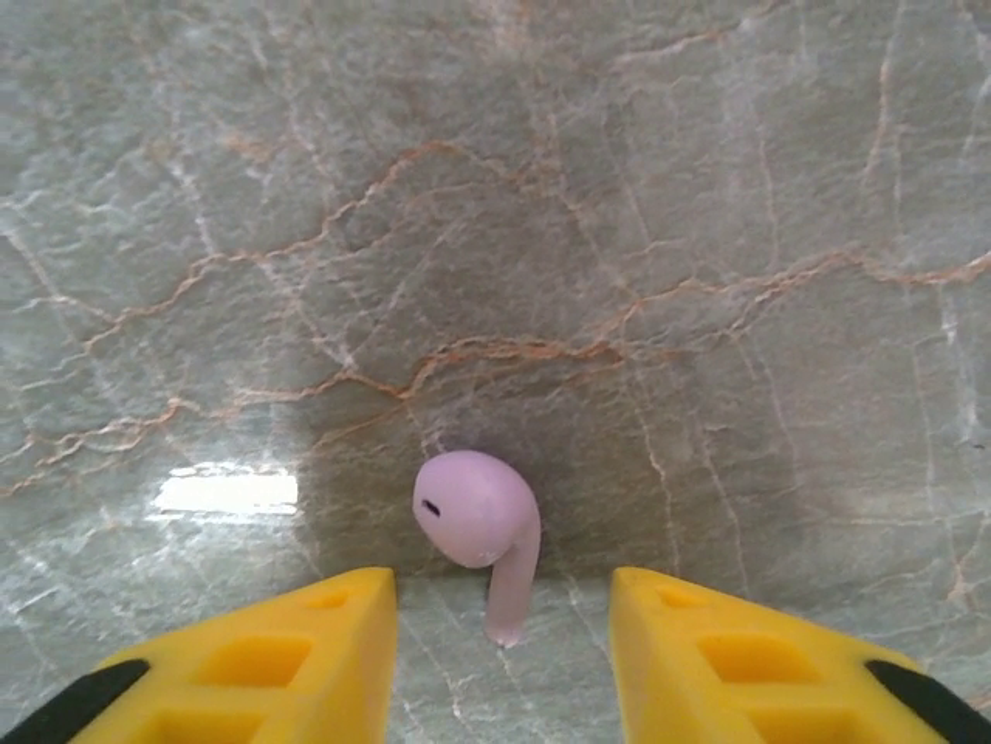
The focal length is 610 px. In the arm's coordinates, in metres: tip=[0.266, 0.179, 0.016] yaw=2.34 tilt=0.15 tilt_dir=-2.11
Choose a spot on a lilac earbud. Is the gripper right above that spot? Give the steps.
Lilac earbud: at (473, 509)
Going straight down, the gripper lands at: (504, 594)
Error right in the picture: about -0.004 m
Error up in the picture: about 0.019 m
Picture right, in the arm's axes = (cos(yaw), sin(yaw)) = (cos(2.34), sin(2.34)) = (-0.696, 0.718)
Picture up, in the arm's axes = (-sin(yaw), cos(yaw)) = (-0.718, -0.696)
Move = error right * picture right + error up * picture up = -0.004 * (-0.696, 0.718) + 0.019 * (-0.718, -0.696) = (-0.011, -0.016) m
Goal = tip + move = (0.266, 0.179) + (-0.011, -0.016) = (0.255, 0.163) m
Distance to move = sqrt((-0.011)^2 + (-0.016)^2) = 0.019 m
Lined up (within 0.02 m)? 0.019 < 0.02, so yes
